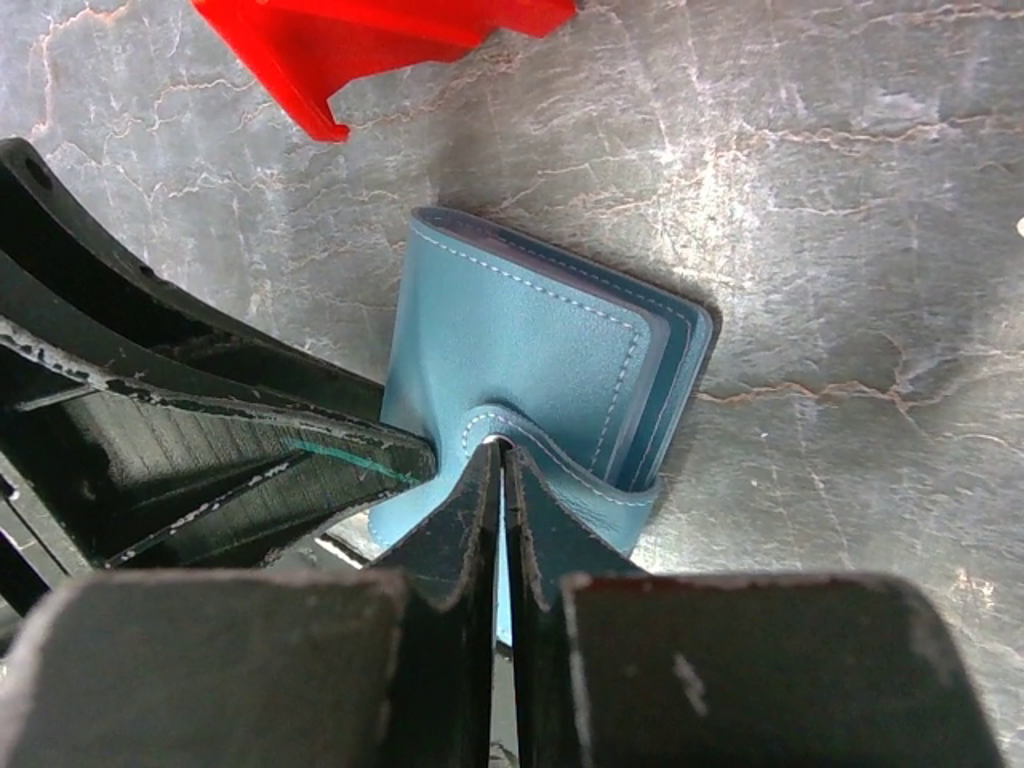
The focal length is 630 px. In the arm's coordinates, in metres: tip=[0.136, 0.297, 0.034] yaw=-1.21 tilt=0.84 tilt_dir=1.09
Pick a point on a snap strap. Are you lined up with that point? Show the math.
Snap strap: pixel (552, 450)
Where the gripper would land if it went straight down: (556, 429)
Error right in the image: about 0.012 m
Error up in the image: about 0.004 m
Image right, in the arm's axes = (cos(yaw), sin(yaw)) = (cos(-1.21), sin(-1.21)) = (0.353, -0.936)
Image up, in the arm's axes = (-sin(yaw), cos(yaw)) = (0.936, 0.353)
Move = error right * image right + error up * image up = 0.012 * (0.353, -0.936) + 0.004 * (0.936, 0.353) = (0.008, -0.010) m
Goal = tip + move = (0.136, 0.297) + (0.008, -0.010) = (0.144, 0.287) m
Distance to move = sqrt(0.008^2 + (-0.010)^2) = 0.013 m
Lined up (within 0.02 m)? 0.013 < 0.02, so yes
